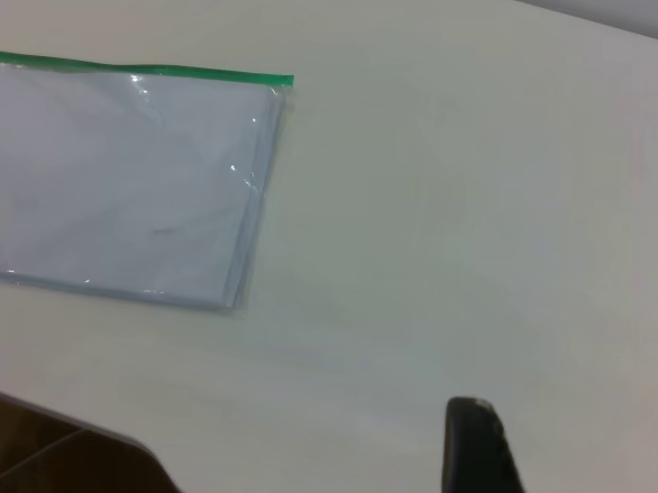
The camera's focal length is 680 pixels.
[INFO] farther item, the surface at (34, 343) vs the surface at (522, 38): The surface at (522, 38)
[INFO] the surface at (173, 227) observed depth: 0.55 metres
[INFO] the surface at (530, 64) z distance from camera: 0.68 metres
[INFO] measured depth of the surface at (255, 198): 0.57 metres
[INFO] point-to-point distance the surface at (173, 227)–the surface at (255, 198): 0.07 metres
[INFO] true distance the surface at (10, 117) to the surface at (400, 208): 0.34 metres
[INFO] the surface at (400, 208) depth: 0.57 metres
